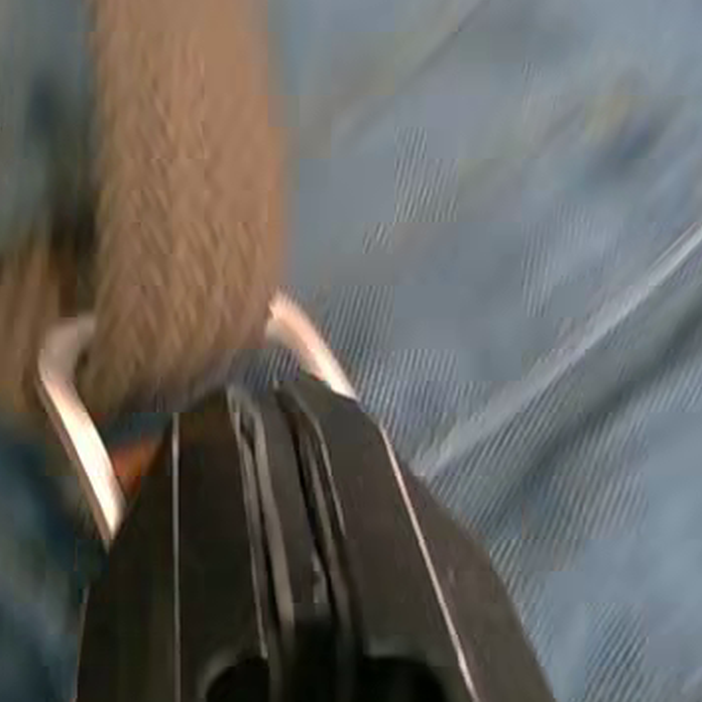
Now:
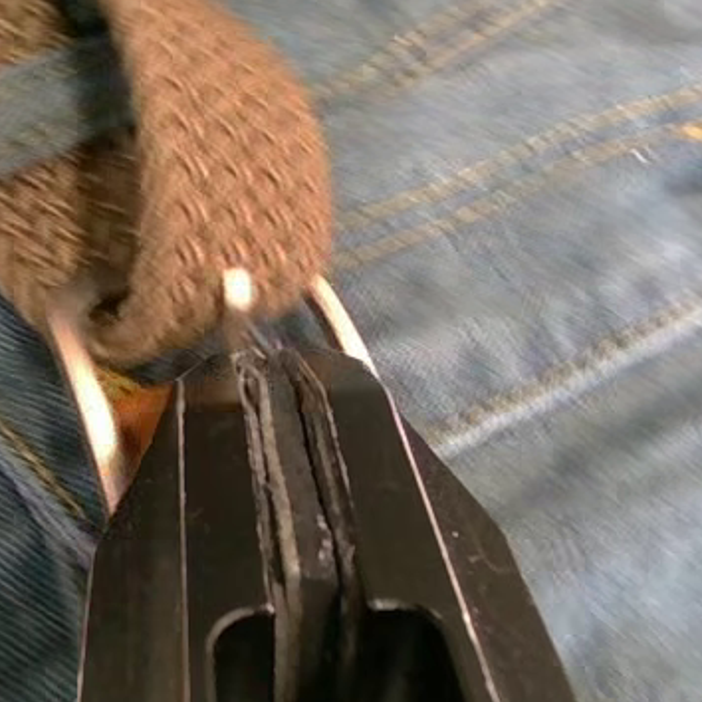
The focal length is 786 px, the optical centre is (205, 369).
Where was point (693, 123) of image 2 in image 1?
[602, 103]
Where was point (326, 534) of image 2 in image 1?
on the gripper
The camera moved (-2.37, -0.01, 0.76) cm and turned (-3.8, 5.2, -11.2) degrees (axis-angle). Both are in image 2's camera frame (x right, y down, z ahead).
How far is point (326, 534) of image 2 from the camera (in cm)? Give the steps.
In image 1: it moves with the camera, so can't triangulate
Estimated depth ≈ 6.5 cm
